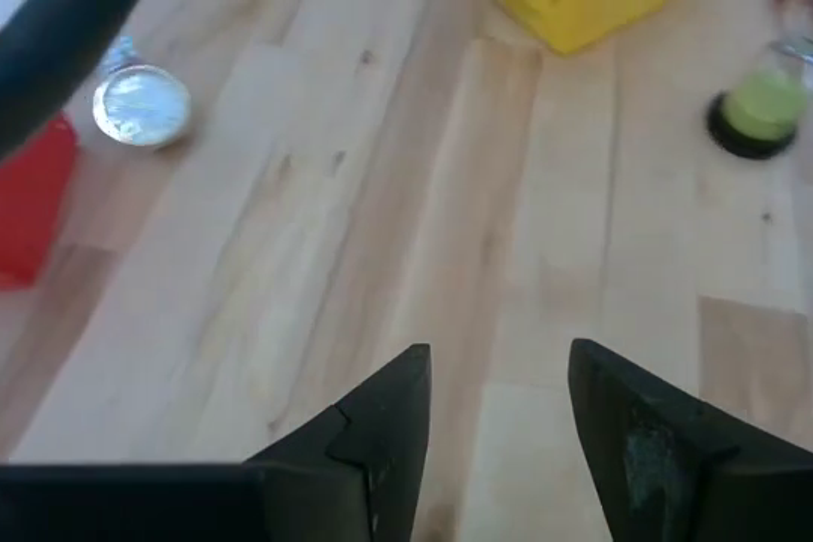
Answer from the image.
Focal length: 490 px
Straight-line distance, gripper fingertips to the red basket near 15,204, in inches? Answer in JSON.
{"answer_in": 8.9}
